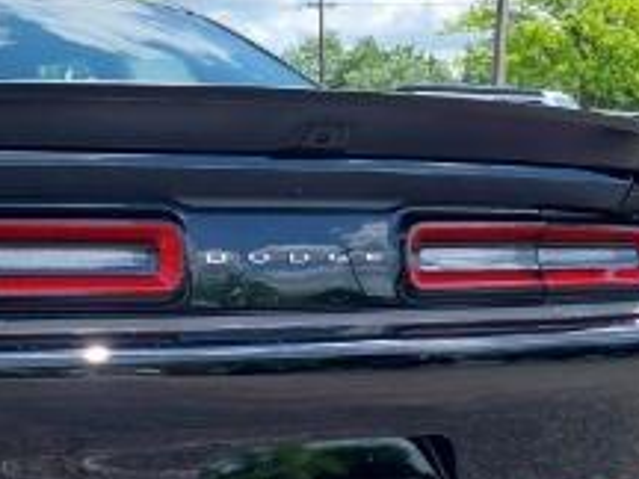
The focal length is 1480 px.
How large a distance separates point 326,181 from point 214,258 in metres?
0.24

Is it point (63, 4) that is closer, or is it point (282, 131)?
point (282, 131)

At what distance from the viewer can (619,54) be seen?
139 ft

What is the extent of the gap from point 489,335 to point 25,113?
866 mm

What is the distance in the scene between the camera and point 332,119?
2.36 metres

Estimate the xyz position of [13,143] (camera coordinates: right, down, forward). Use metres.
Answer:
(-0.44, -0.14, 2.10)

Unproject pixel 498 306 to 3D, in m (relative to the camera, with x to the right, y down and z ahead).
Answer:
(0.29, 0.11, 2.53)

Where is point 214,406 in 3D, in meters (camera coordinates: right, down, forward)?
(-0.15, 0.24, 2.17)

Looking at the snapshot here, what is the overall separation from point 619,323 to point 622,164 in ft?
0.93

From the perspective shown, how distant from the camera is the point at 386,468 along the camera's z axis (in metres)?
2.39

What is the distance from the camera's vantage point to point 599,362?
8.54ft

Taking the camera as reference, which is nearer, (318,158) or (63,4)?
(318,158)

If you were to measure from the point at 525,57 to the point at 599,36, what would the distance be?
7.25 ft

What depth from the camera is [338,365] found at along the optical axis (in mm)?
2276

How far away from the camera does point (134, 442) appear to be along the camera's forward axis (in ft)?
6.90

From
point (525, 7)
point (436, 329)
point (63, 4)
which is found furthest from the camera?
point (525, 7)

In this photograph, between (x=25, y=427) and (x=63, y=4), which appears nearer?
(x=25, y=427)

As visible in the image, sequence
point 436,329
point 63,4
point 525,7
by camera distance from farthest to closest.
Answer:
point 525,7
point 63,4
point 436,329

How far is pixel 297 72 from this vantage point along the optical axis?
12.6ft

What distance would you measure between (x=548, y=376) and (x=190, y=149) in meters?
0.74

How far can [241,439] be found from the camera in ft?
7.22

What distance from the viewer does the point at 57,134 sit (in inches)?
83.9

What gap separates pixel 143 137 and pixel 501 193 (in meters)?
0.67
